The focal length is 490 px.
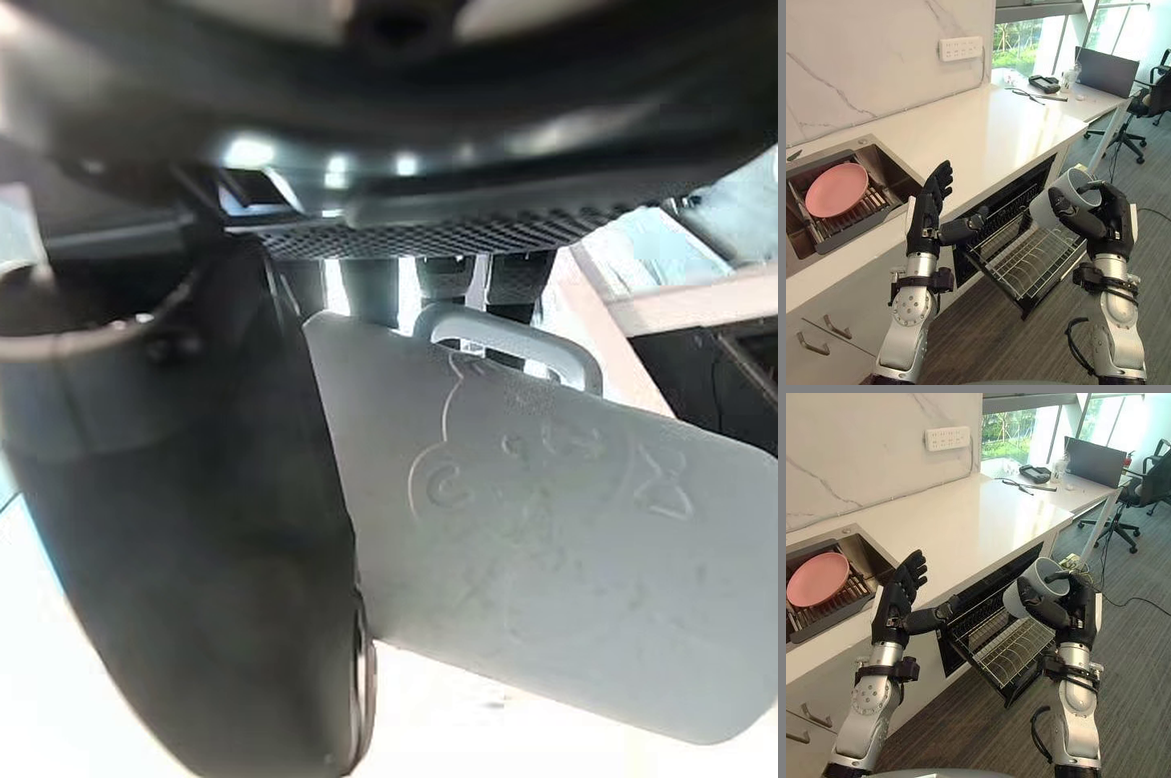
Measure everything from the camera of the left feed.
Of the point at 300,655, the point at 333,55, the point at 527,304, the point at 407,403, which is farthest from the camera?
the point at 527,304

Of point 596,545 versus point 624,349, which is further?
point 624,349

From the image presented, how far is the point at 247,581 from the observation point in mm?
58

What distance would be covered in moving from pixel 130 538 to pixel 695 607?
0.086 m

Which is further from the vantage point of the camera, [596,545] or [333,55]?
[596,545]

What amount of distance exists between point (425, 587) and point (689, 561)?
0.046 meters

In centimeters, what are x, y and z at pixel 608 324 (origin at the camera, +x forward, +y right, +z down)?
(58.0, 26.4, -7.7)

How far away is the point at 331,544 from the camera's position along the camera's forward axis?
0.216ft

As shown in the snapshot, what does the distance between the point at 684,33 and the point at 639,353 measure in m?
0.588

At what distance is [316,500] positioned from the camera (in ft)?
0.208

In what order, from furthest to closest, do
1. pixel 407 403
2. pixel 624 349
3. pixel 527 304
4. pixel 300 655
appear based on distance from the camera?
pixel 624 349, pixel 527 304, pixel 407 403, pixel 300 655

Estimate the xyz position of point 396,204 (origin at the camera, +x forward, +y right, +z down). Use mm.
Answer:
(60, 1, -22)

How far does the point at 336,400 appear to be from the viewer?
0.318 ft

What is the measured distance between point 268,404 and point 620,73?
0.159 feet

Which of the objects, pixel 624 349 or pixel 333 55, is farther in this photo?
pixel 624 349

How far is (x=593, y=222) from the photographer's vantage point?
6.7 cm

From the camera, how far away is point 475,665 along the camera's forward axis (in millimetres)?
81

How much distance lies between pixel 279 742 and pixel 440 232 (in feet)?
0.257

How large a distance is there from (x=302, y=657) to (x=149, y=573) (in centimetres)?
2.3

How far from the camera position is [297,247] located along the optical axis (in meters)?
0.094

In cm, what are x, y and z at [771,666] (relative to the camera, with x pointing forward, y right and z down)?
(7.8, 6.4, 4.7)

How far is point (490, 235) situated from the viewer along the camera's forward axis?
3.16 inches

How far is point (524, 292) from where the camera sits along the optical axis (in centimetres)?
13.6
